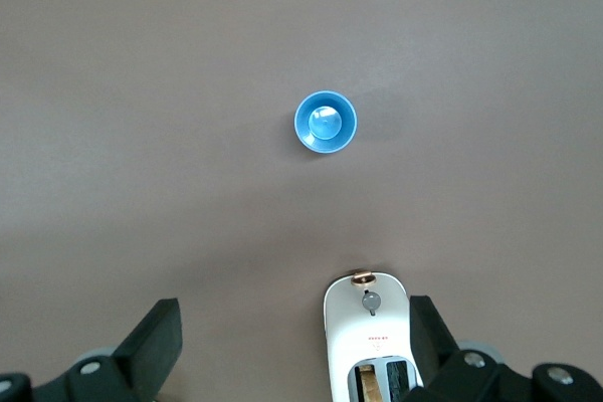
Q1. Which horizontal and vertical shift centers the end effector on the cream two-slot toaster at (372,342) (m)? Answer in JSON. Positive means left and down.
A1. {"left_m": -0.076, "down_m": 0.196}

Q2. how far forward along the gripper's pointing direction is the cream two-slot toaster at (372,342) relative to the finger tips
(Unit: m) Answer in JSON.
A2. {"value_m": 0.289}

